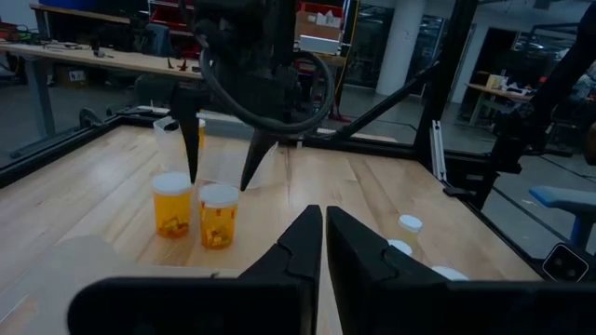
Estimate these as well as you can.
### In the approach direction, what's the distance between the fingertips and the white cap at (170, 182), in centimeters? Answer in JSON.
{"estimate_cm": 22.9}

